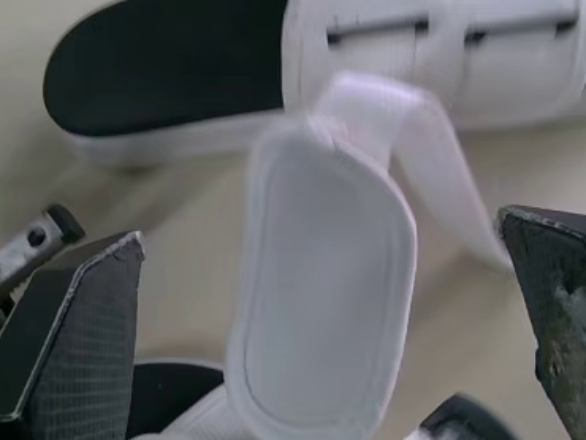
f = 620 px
Need depth of pixel 43,371 from the camera.
A. 135 mm
B. 64 mm
B
I want the one farther from the camera, pixel 32,363 or pixel 344,5.
A. pixel 32,363
B. pixel 344,5
B
How far is pixel 201,386 from me, looking through this camera?
A. 293 mm
B. 190 mm
C. 452 mm
B
does pixel 567,220 exceed 140 mm in distance from the camera
A. Yes
B. No
B
